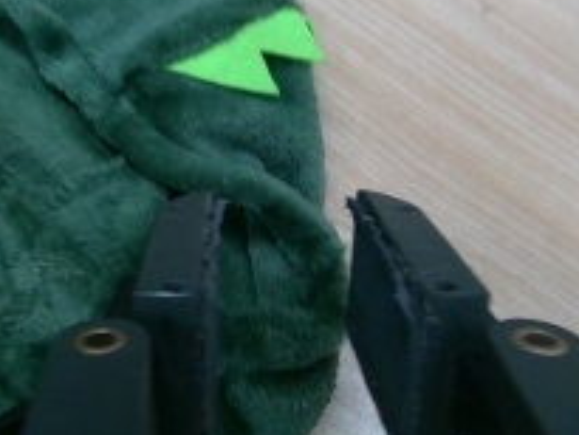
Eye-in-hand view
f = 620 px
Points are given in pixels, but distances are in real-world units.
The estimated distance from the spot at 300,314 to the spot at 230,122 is 5.0 cm.
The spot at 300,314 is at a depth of 10.9 cm.
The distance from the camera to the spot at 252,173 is 12.5 cm.
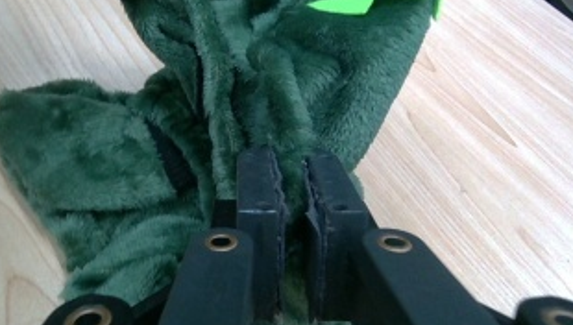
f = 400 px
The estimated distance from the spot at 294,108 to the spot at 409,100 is 18.0 cm.
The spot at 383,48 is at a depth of 11.7 cm.
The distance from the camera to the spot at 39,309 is 14.8 cm.
